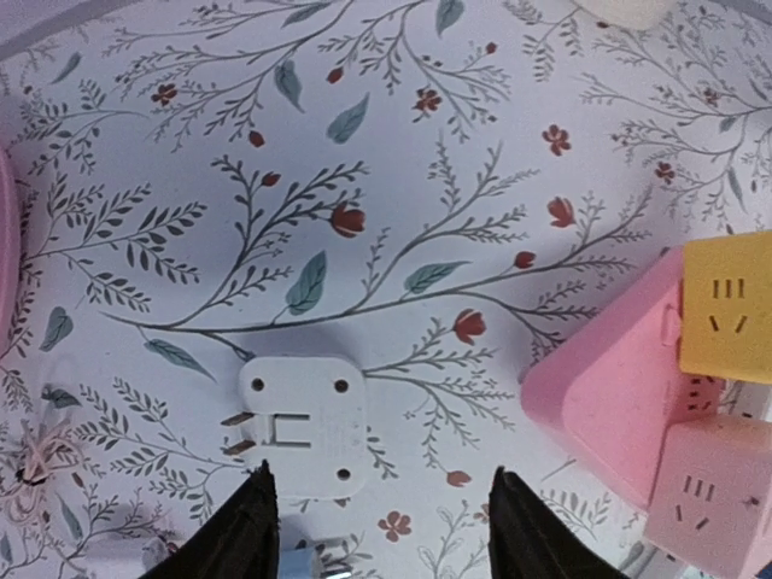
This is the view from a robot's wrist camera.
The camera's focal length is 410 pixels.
When a scanner sweeps this picture from top to bottom, does it reach the pink cube @ column 712, row 506 earlier than the yellow cube @ column 727, row 270? -> no
Once the photo is flipped top to bottom, which side of the frame holds the pink cube @ column 712, row 506, left or right? -> right
Measuring x from the photo's centre, increasing to the left, is the pink cube @ column 712, row 506's horizontal error negative or positive? -> negative
